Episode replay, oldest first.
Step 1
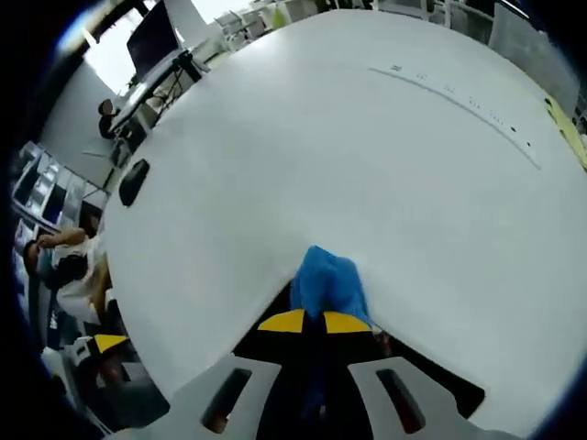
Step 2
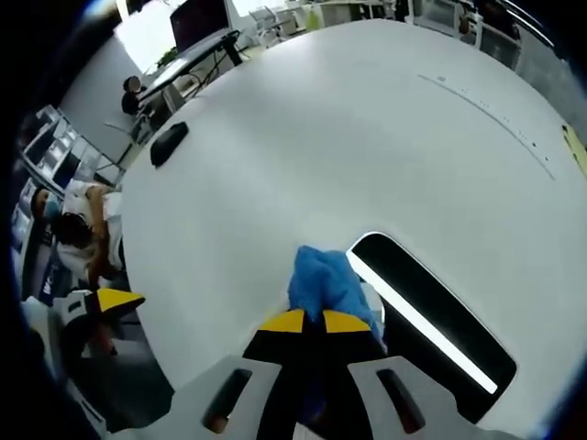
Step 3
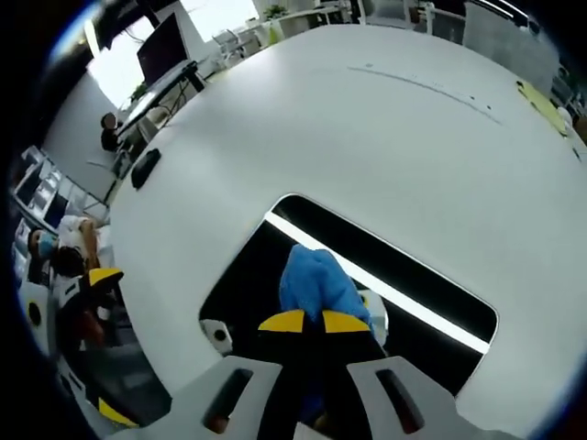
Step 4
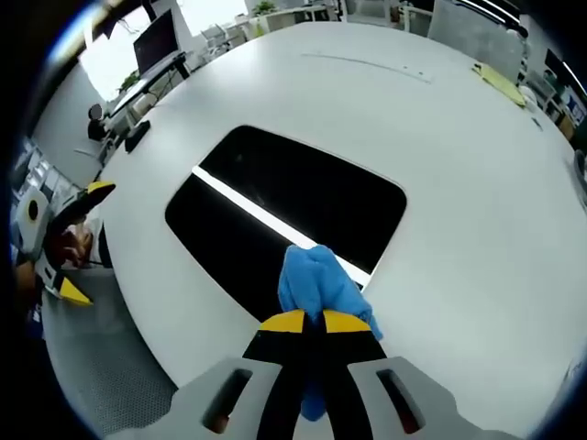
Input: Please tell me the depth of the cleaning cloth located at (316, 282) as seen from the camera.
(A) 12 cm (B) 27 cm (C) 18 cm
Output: (A) 12 cm
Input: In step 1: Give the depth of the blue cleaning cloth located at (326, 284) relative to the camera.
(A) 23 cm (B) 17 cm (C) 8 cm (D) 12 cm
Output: (D) 12 cm
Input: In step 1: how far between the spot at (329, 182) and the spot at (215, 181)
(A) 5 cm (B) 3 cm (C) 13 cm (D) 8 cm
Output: (C) 13 cm
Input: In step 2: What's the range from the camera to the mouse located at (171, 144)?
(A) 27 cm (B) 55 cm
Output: (A) 27 cm
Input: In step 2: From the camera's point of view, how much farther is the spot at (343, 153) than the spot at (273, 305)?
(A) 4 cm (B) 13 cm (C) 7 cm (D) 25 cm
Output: (A) 4 cm
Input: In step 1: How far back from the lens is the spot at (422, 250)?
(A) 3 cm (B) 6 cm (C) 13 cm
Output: (C) 13 cm
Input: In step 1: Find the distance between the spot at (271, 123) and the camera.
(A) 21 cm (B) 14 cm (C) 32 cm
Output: (A) 21 cm
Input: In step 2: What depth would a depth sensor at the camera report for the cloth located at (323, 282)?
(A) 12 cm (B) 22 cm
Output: (A) 12 cm
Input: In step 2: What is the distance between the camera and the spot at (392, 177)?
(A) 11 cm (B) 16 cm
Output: (B) 16 cm
